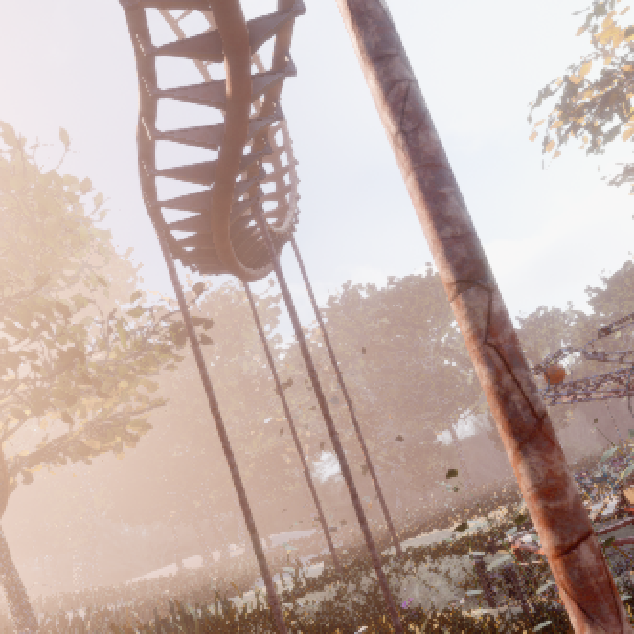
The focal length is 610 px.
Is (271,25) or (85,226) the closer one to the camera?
(271,25)

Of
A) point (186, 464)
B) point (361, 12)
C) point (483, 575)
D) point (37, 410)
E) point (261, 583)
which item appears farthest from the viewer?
point (186, 464)

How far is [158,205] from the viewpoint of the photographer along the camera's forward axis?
39.3 ft

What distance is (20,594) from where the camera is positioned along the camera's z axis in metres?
20.6

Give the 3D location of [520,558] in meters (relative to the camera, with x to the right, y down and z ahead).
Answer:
(4.74, 5.62, 13.18)

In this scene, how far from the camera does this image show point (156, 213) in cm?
1300

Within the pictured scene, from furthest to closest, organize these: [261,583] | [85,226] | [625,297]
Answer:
1. [625,297]
2. [261,583]
3. [85,226]

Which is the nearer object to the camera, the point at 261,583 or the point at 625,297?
the point at 261,583

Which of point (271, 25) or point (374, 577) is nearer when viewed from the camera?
point (271, 25)

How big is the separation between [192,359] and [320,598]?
187ft

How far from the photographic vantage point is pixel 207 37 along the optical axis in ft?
29.8

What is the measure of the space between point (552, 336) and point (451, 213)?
264ft

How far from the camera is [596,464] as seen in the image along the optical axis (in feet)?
110

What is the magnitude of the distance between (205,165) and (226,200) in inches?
25.4

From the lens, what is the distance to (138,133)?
35.0 feet

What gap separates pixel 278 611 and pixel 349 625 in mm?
4509

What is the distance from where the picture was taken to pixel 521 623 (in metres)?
9.63

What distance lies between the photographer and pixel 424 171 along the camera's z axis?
6.69ft

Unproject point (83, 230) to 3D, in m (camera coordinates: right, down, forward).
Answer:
(-8.73, -2.97, 24.93)

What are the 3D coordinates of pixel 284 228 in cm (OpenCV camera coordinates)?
(-93, -258, 2031)

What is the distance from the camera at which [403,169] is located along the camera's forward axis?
211cm

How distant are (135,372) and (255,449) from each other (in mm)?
42152

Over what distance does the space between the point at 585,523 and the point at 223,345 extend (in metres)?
73.8
